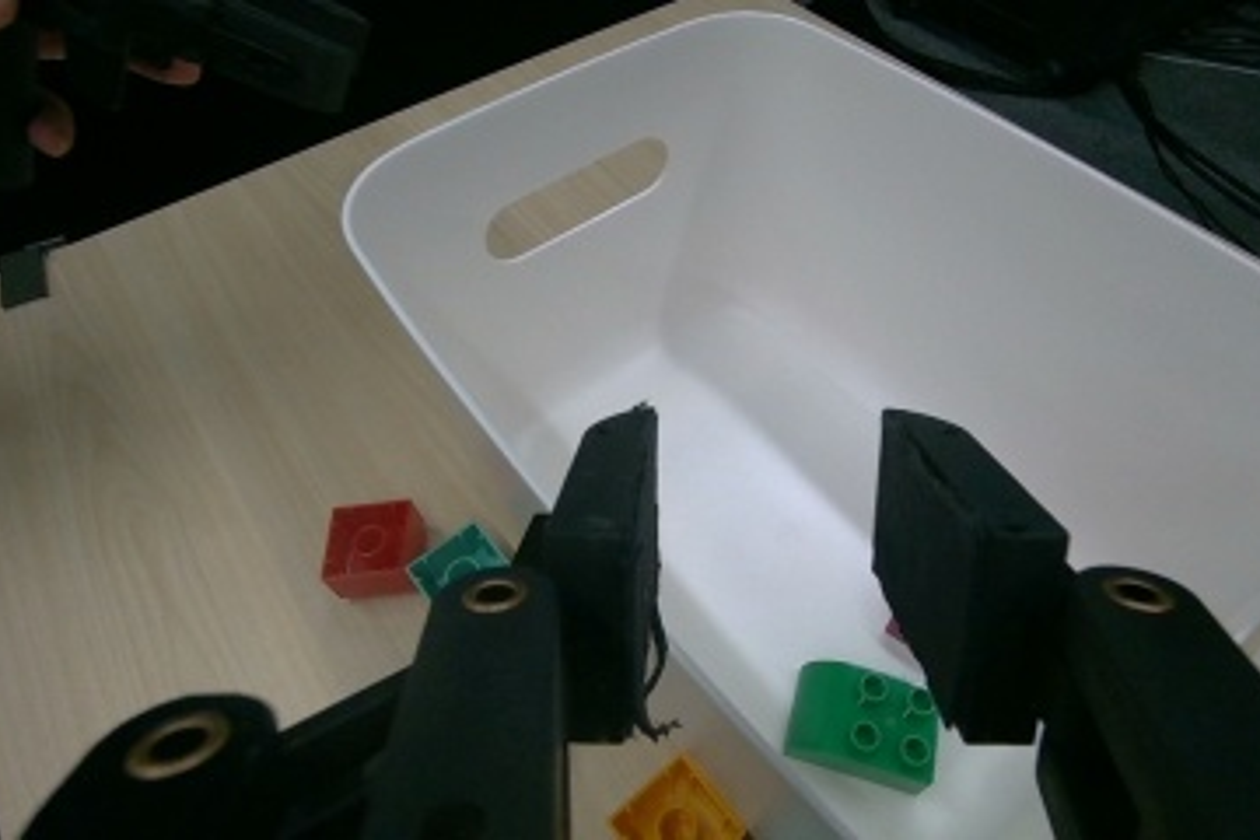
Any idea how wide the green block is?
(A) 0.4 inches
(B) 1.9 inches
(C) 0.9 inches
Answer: (B) 1.9 inches
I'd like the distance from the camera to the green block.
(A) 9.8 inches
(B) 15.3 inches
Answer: (A) 9.8 inches
